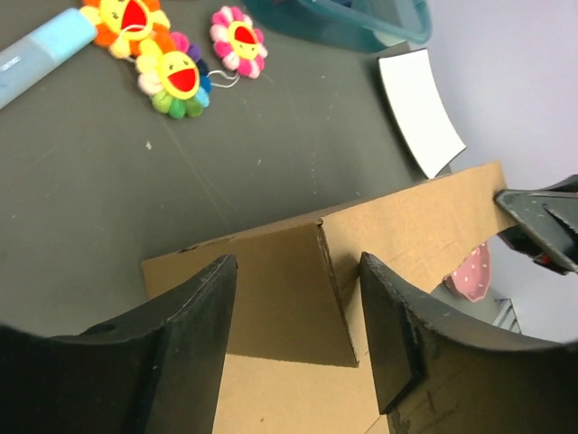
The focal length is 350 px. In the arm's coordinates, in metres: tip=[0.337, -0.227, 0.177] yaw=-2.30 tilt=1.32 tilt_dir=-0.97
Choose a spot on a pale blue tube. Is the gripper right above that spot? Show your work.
Pale blue tube: pixel (29, 59)
Where the gripper would land: (295, 263)
Error right in the picture ≈ -0.112 m
Error up in the picture ≈ 0.144 m
Picture right, in the arm's axes = (cos(yaw), sin(yaw)) = (cos(-2.30), sin(-2.30)) = (-0.666, -0.746)
Picture up, in the arm's axes = (-sin(yaw), cos(yaw)) = (0.746, -0.666)
Move = error right × picture right + error up × picture up = -0.112 × (-0.666, -0.746) + 0.144 × (0.746, -0.666) = (0.182, -0.012) m
New position = tip + move = (0.337, -0.227) + (0.182, -0.012) = (0.519, -0.239) m
Length of the move = √(0.182² + (-0.012)²) = 0.182 m
Lined up (within 0.02 m)? 0.182 ≥ 0.02, so no
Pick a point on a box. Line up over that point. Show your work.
Box: pixel (298, 371)
Where the gripper would land: (295, 263)
Error right in the picture ≈ 0.146 m
Error up in the picture ≈ -0.054 m
Picture right, in the arm's axes = (cos(yaw), sin(yaw)) = (cos(-2.30), sin(-2.30)) = (-0.666, -0.746)
Picture up, in the arm's axes = (-sin(yaw), cos(yaw)) = (0.746, -0.666)
Move = error right × picture right + error up × picture up = 0.146 × (-0.666, -0.746) + (-0.054) × (0.746, -0.666) = (-0.138, -0.073) m
New position = tip + move = (0.337, -0.227) + (-0.138, -0.073) = (0.199, -0.300) m
Length of the move = √((-0.138)² + (-0.073)²) = 0.156 m
Already lined up (within 0.02 m)? 0.156 ≥ 0.02, so no
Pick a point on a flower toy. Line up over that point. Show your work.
Flower toy: pixel (239, 47)
Where the gripper would land: (295, 263)
Error right in the picture ≈ 0.040 m (measured parallel to the ground, though from here the point appears left of the landing spot)
Error up in the picture ≈ 0.253 m
Picture right, in the arm's axes = (cos(yaw), sin(yaw)) = (cos(-2.30), sin(-2.30)) = (-0.666, -0.746)
Picture up, in the arm's axes = (-sin(yaw), cos(yaw)) = (0.746, -0.666)
Move = error right × picture right + error up × picture up = 0.040 × (-0.666, -0.746) + 0.253 × (0.746, -0.666) = (0.162, -0.198) m
New position = tip + move = (0.337, -0.227) + (0.162, -0.198) = (0.499, -0.425) m
Length of the move = √(0.162² + (-0.198)²) = 0.256 m
Already lined up (within 0.02 m)? 0.256 ≥ 0.02, so no
